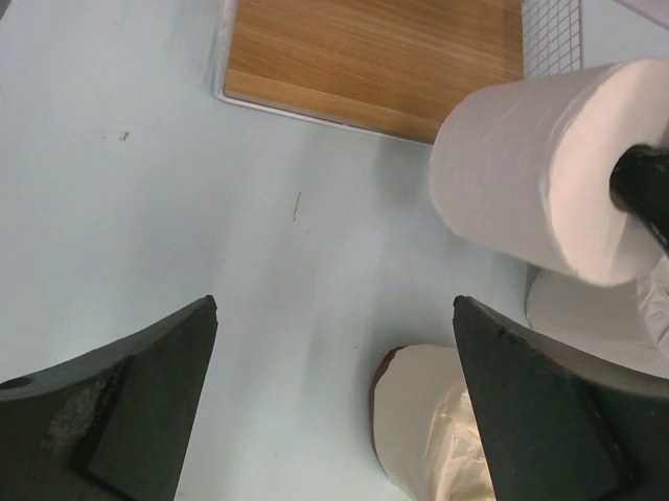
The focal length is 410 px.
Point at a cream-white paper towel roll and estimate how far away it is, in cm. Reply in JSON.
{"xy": [526, 153], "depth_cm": 19.4}
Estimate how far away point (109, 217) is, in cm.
29.1
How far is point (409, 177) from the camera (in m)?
0.371
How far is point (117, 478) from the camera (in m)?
0.083
